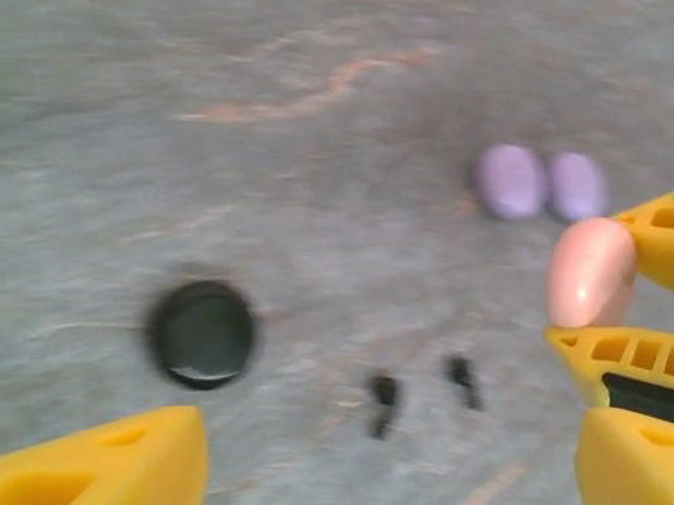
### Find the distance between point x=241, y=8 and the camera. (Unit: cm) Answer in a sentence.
Relative to the camera, point x=241, y=8 sits at a depth of 32.2 cm.

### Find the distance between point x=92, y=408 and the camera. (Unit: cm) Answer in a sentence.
Relative to the camera, point x=92, y=408 sits at a depth of 26.3 cm.

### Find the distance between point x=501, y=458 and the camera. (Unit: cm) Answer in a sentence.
Relative to the camera, point x=501, y=458 sits at a depth of 36.6 cm.

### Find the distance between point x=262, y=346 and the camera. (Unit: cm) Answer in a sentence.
Relative to the camera, point x=262, y=346 sits at a depth of 30.3 cm.

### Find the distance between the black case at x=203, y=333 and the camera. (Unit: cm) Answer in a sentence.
Relative to the camera, the black case at x=203, y=333 sits at a depth of 27.1 cm.

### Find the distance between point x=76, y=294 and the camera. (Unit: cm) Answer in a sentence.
Relative to the camera, point x=76, y=294 sits at a depth of 26.6 cm.

